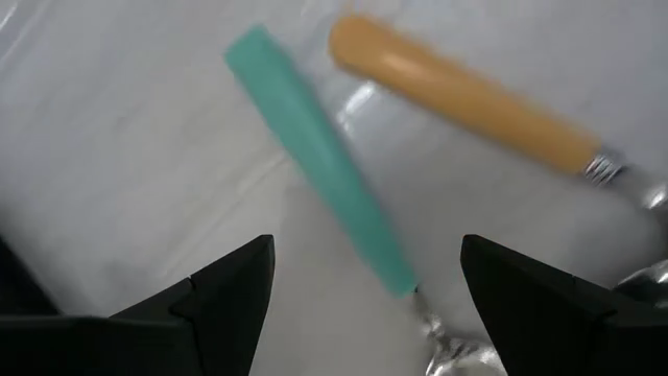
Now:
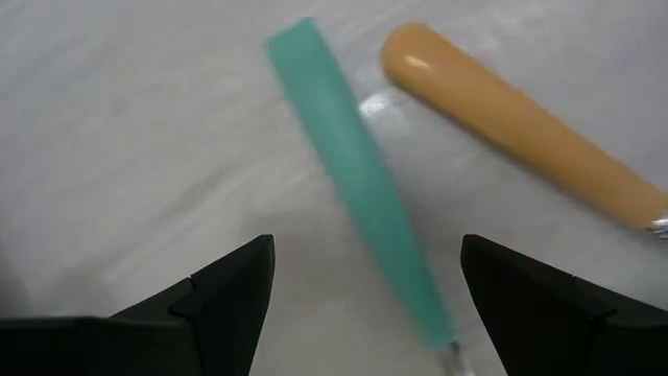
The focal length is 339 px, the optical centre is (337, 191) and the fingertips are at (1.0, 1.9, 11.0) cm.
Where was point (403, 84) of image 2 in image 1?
[354, 70]
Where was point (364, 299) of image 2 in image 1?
[350, 261]
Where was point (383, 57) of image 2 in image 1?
[331, 48]
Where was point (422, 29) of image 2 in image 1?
[361, 20]
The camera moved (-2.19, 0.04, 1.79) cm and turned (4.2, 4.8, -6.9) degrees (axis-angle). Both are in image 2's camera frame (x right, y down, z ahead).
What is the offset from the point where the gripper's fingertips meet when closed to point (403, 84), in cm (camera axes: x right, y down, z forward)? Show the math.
In image 1: (354, 70)
Lens distortion: small
Corrected for the turn = (354, 70) rotated by (-4.2, -4.8, 6.9) degrees = (338, 99)
Parallax in x = 338 - 403 = -65 px
Pixels from centre = 338 - 337 = 1 px
Depth = (focal length * move right - pixels from centre * move ahead) / parallax = (339 * (-2.19) - 1 * 1.79) / (-65) = (-742.41 - 1.79) / (-65) = -744.2 / (-65) = 11.4 cm
Right of the camera = (x - centre x) * depth / focal length = (403 - 337) * 11.4 / 339 = 2.2 cm
Down from the camera = (y - centre y) * depth / focal length = (84 - 191) * 11.4 / 339 = -3.6 cm
From the fingertips = (right, down, depth) - fingertips = (2.2, -3.6, 11.4) - (1.0, 1.9, 11.0) = (1.2, -5.5, 0.4) cm
Between the fingers? no
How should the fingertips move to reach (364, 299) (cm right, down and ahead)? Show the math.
In image 1: (350, 261)
Lens distortion: small
Corrected for the turn = (350, 261) rotated by (-4.2, -4.8, 6.9) degrees = (311, 287)
Parallax in x = 311 - 364 = -53 px
Pixels from centre = 311 - 337 = -26 px
Depth = (focal length * move right - pixels from centre * move ahead) / parallax = (339 * (-2.19) - (-26) * 1.79) / (-53) = (-742.41 - (-46.54)) / (-53) = -695.87 / (-53) = 13.1 cm
Right of the camera = (x - centre x) * depth / focal length = (364 - 337) * 13.1 / 339 = 1.0 cm
Down from the camera = (y - centre y) * depth / focal length = (299 - 191) * 13.1 / 339 = 4.2 cm
From the fingertips = (right, down, depth) - fingertips = (1.0, 4.2, 13.1) - (1.0, 1.9, 11.0) = (0.0, 2.3, 2.1) cm
Between the fingers? no
